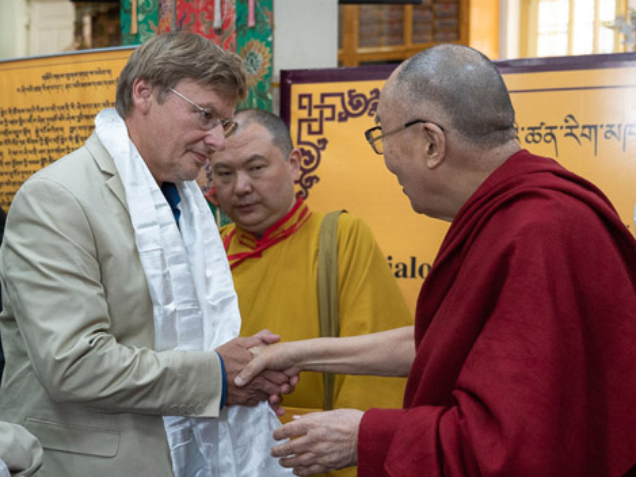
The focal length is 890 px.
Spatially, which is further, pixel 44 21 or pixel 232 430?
pixel 44 21

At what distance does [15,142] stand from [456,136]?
9.87ft

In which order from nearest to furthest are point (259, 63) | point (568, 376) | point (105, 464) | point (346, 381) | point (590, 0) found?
1. point (568, 376)
2. point (105, 464)
3. point (346, 381)
4. point (259, 63)
5. point (590, 0)

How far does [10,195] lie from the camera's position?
14.3 ft

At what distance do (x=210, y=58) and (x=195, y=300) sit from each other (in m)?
0.63

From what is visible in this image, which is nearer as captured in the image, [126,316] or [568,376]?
[568,376]

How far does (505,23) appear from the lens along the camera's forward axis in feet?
34.0

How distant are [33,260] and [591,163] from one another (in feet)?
7.93

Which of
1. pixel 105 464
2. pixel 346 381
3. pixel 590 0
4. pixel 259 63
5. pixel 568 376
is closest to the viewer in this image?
pixel 568 376

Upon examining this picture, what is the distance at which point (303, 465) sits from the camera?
6.23ft

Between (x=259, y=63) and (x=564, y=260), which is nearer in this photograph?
(x=564, y=260)

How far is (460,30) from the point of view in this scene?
1006 centimetres

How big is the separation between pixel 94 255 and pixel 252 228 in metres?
1.18

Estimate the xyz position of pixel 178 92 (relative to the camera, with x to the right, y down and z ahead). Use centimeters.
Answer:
(-36, -38, 230)

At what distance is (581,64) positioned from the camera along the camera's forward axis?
3.63 metres

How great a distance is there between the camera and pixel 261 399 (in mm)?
2382

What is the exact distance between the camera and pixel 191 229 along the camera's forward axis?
251 cm

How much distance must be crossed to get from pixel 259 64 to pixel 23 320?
2.16 meters

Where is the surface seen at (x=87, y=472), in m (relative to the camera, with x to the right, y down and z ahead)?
(-0.54, 0.55, 2.06)

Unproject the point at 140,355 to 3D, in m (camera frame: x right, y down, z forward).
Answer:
(-0.41, 0.27, 2.05)

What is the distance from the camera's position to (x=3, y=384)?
2.23 metres

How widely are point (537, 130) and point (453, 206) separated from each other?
1822 millimetres

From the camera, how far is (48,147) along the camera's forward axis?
4198 mm
